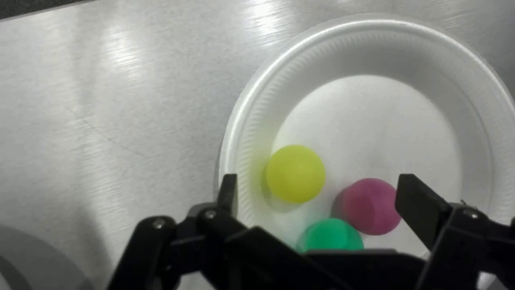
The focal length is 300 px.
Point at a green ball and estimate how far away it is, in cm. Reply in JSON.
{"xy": [331, 235], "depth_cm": 18.5}
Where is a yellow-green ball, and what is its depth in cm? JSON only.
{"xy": [295, 170], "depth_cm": 18.7}
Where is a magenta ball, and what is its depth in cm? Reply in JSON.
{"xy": [367, 198], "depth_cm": 18.9}
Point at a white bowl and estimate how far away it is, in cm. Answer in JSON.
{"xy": [376, 92], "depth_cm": 22.3}
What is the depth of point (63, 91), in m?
0.201
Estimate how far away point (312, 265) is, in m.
0.079
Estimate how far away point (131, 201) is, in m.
0.208
